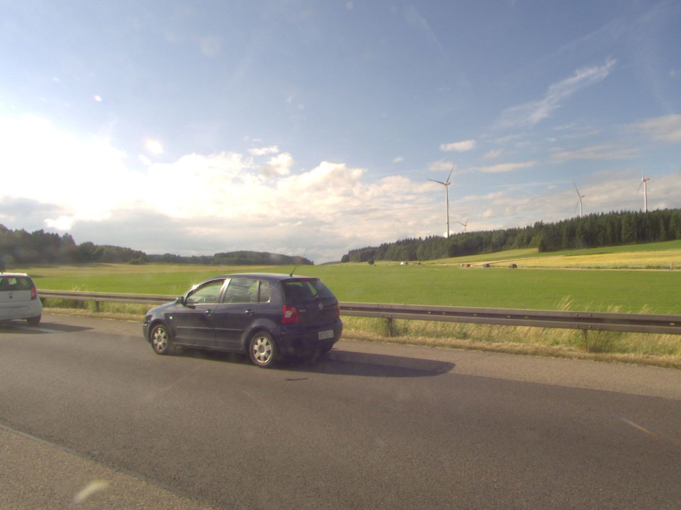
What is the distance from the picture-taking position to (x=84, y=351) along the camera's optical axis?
8.95 metres

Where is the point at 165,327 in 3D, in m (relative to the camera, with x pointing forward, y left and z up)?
(8.41, 3.09, -1.25)

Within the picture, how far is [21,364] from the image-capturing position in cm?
777

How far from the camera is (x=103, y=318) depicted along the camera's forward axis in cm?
1509

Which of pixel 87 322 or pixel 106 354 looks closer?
pixel 106 354

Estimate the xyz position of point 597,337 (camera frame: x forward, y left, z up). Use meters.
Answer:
(7.61, -4.51, -1.40)

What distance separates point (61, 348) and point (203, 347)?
332cm

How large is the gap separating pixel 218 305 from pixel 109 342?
3.87m

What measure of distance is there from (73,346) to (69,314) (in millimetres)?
8053

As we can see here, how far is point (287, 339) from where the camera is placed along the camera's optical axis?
6.89 metres

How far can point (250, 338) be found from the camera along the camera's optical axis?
23.8 ft

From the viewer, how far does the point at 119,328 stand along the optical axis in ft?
40.5

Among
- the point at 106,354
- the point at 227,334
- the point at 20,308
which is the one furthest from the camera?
the point at 20,308

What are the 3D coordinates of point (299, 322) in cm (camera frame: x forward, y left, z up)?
(704, 62, -99)

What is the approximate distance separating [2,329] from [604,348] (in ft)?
47.6

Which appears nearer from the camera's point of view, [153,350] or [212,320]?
[212,320]

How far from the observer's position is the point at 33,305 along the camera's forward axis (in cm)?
1347

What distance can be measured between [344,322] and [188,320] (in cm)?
268

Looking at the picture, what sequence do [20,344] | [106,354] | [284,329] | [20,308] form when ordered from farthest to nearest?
1. [20,308]
2. [20,344]
3. [106,354]
4. [284,329]

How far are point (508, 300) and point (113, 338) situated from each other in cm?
3382

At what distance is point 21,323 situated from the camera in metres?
14.0

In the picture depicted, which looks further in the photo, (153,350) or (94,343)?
(94,343)

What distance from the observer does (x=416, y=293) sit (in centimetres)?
4979
